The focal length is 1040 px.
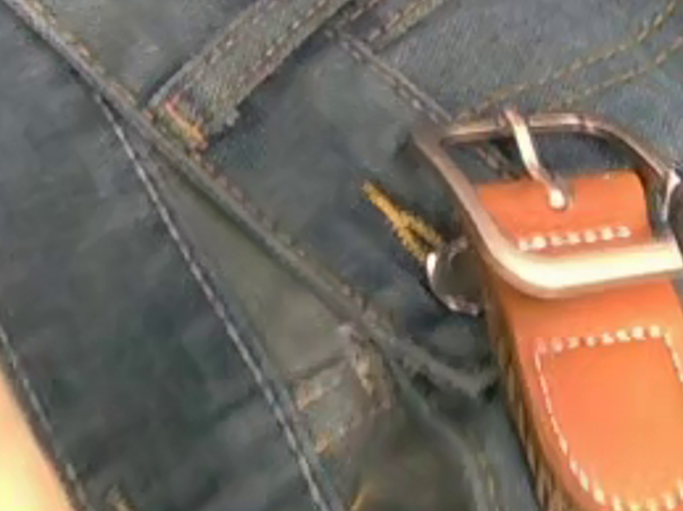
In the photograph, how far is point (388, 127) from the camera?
16.6 centimetres

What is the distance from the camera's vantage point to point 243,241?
157 millimetres

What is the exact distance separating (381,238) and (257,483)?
0.131ft

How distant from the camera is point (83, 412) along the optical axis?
14.4cm

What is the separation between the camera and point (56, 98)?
157mm

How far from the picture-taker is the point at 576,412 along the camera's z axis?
138mm

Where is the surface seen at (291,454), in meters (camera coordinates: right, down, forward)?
(-0.007, 0.027, 0.148)

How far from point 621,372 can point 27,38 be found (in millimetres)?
100

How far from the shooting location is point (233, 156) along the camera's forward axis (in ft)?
0.523

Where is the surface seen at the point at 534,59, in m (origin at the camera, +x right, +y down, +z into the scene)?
(0.033, -0.034, 0.177)

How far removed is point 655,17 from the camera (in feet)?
0.598

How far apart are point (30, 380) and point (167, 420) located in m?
0.020

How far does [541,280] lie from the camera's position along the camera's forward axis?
5.39 inches

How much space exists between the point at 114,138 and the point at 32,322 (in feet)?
0.104
